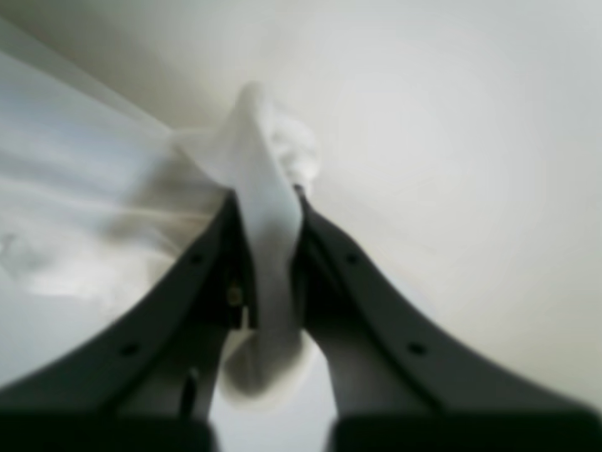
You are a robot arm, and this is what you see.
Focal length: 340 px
What distance is the surface at (x=391, y=299) from the camera at?
Options: 0.041 metres | 0.024 metres | 0.071 metres | 0.013 metres
0.071 metres
If I'm looking through this camera, how far away is the surface at (x=86, y=376)?
Options: 0.012 metres | 0.024 metres | 0.050 metres
0.050 metres
What's the 3D distance the surface at (x=391, y=299) to the surface at (x=362, y=296)?
0.006 metres.
